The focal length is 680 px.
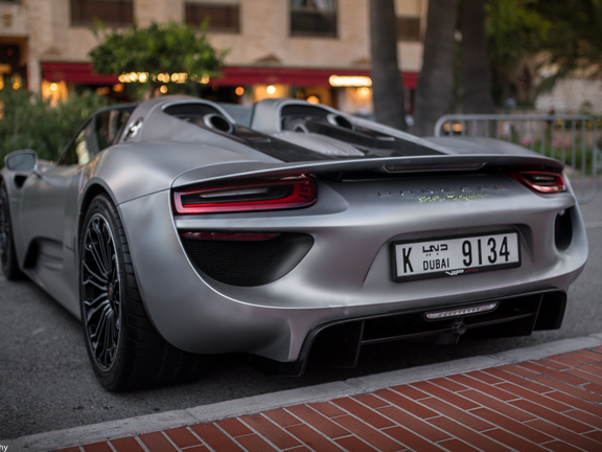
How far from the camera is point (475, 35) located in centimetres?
1144

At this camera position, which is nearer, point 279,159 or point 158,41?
point 279,159

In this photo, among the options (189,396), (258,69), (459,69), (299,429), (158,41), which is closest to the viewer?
(299,429)

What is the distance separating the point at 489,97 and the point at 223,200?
10164 mm

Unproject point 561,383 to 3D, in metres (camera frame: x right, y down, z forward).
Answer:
(0.99, 0.60, 2.61)

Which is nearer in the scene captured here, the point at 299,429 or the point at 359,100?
the point at 299,429

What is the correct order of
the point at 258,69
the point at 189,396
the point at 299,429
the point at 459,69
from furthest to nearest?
the point at 459,69, the point at 258,69, the point at 189,396, the point at 299,429

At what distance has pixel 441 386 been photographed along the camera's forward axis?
2.60m

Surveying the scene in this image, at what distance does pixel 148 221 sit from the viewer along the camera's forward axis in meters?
2.37

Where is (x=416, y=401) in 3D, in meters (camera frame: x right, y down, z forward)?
(0.41, 0.63, 2.45)

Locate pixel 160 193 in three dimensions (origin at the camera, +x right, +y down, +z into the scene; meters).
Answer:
(-0.49, -0.11, 2.35)

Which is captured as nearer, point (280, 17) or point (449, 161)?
point (449, 161)

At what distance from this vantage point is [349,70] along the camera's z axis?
27.7m

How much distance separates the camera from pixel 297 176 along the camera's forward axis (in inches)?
93.1

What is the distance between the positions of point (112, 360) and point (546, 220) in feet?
5.92

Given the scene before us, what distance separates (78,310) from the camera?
3.15 meters

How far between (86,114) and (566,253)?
1077 cm

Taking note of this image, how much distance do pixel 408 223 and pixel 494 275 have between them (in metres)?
0.49

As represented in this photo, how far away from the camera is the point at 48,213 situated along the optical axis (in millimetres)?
3652

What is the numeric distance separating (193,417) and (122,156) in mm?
1094

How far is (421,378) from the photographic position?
2.69 m

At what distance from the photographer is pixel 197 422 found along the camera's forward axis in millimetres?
2283

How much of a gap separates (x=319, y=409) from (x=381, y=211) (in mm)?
727
